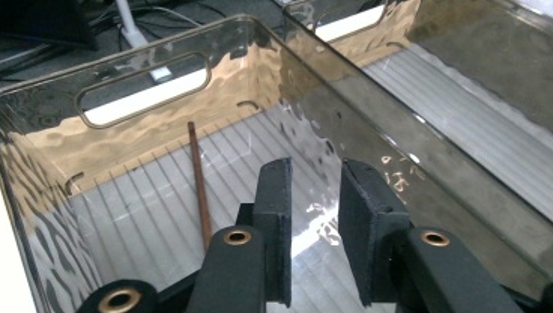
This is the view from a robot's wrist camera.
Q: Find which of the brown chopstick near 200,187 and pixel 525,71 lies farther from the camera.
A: pixel 525,71
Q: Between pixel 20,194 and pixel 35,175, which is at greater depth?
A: pixel 35,175
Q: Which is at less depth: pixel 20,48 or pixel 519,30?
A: pixel 519,30
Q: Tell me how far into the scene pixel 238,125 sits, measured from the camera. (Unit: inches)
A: approx. 10.1 inches
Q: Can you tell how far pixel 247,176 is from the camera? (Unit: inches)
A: approx. 9.0 inches
